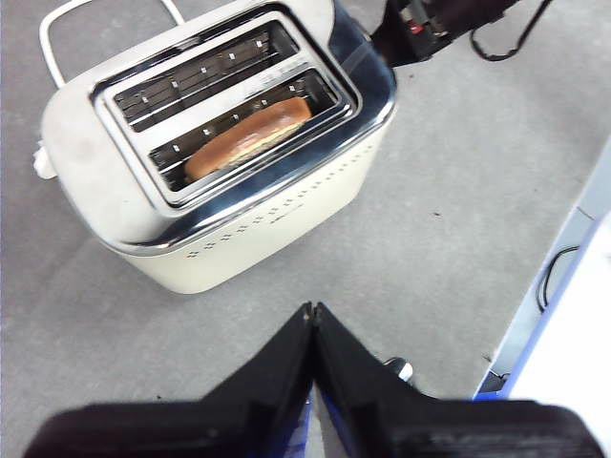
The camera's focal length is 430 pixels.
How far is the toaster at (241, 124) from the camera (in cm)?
31.5
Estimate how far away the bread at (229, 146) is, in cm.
30.0
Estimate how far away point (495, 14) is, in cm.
35.7
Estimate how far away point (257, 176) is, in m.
0.30
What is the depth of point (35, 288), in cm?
44.0
